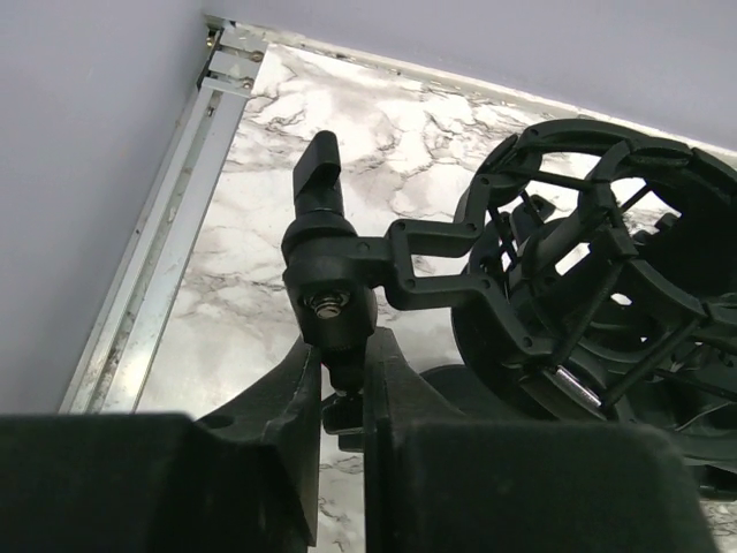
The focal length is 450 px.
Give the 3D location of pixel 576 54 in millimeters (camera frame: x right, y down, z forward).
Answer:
(170, -188, 370)

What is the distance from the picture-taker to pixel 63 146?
0.259 m

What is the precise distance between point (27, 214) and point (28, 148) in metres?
0.036

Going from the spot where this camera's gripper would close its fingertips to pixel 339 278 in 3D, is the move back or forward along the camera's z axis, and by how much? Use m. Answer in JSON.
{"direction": "back", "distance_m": 0.036}

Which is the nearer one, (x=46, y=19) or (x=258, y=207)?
(x=46, y=19)

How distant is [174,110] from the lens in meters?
0.380

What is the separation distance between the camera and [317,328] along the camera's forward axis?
4.76 inches

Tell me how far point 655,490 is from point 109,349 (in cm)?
34.8

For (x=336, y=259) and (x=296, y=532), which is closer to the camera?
(x=296, y=532)

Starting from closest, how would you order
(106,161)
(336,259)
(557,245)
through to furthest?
(336,259)
(557,245)
(106,161)

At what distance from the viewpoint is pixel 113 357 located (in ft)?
1.013

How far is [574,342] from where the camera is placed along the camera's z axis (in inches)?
5.61

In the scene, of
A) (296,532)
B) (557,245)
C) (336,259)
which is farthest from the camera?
(557,245)

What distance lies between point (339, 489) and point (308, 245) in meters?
0.223

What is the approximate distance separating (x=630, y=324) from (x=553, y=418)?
4.3cm

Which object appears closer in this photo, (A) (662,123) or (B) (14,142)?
(B) (14,142)

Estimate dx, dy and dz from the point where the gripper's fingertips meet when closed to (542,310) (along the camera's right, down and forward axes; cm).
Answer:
(6.7, -0.9, 0.9)

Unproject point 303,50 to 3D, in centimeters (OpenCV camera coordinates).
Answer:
(-6.0, -20.4, 39.5)

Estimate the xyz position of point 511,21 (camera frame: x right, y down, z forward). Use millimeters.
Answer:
(111, -207, 355)

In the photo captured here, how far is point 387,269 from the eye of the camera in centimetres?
13.0

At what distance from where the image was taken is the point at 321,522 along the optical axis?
11.11 inches

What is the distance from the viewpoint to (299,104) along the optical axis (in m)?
0.373

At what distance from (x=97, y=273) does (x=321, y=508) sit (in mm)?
227

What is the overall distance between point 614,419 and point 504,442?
130 millimetres

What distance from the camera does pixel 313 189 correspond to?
127 millimetres

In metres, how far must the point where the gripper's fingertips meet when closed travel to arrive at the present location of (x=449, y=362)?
0.190

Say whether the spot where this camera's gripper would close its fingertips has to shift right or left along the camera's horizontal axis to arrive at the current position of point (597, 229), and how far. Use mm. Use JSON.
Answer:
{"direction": "right", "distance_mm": 78}
